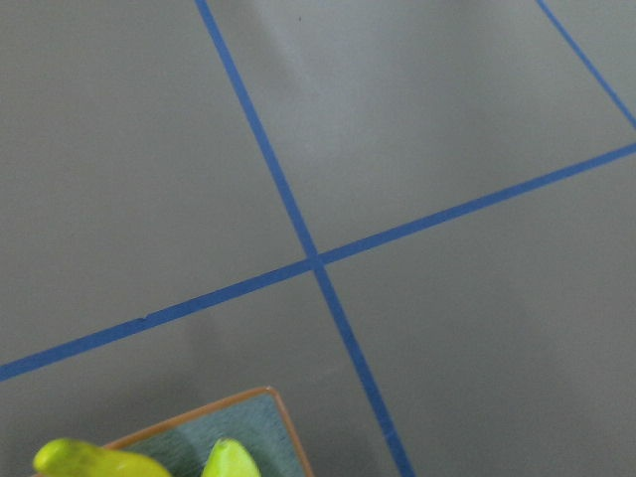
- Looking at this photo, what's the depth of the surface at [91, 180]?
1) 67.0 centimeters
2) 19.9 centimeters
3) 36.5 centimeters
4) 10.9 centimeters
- 3
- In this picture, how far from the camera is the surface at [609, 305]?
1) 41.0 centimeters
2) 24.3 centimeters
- 1
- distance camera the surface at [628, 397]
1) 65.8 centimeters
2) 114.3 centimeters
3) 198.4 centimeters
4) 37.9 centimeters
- 4
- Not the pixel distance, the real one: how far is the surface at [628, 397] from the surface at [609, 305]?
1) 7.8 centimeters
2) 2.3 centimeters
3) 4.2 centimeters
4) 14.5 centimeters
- 1
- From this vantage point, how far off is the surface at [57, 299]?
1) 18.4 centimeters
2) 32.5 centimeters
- 2
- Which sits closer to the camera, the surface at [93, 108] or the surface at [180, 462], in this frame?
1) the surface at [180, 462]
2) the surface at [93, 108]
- 1
